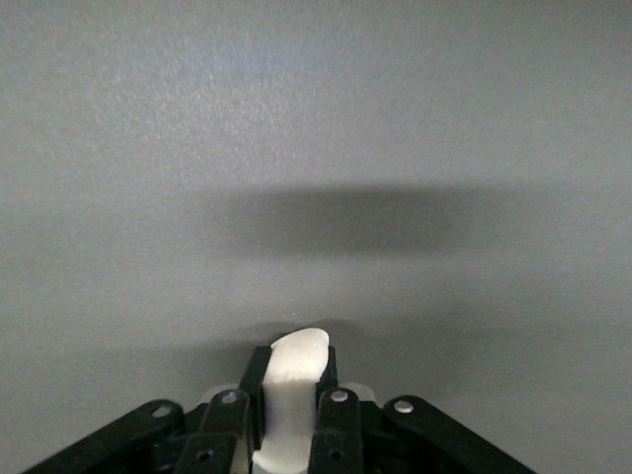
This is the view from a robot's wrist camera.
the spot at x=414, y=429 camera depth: 4 inches.
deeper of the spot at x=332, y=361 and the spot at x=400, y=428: The spot at x=332, y=361.
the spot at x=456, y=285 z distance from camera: 7 inches.
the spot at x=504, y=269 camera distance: 7 inches.
